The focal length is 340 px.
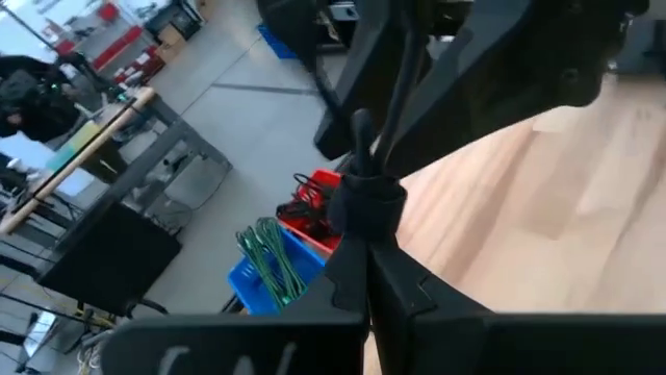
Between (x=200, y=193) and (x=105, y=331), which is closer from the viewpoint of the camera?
(x=105, y=331)

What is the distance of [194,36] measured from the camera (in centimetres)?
568.4

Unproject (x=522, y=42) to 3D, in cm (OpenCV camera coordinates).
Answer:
(5.4, -4.3, 9.6)

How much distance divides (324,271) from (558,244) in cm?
37.2

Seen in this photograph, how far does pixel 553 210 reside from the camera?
1.256 ft

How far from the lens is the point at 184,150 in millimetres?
2951

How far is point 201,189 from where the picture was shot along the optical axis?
291.5 centimetres

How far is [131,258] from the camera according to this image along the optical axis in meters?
2.250

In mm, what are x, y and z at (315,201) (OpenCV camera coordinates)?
(-31, 17, 519)

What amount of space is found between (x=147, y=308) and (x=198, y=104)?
301.1 cm

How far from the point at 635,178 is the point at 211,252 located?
224.6cm

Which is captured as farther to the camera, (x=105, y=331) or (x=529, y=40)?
(x=105, y=331)

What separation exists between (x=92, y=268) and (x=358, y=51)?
2.541m

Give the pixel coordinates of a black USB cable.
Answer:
(362, 133)

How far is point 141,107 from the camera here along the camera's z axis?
2.309 meters

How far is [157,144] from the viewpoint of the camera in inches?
101.63

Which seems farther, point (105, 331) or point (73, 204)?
point (73, 204)

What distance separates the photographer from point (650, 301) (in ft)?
0.952
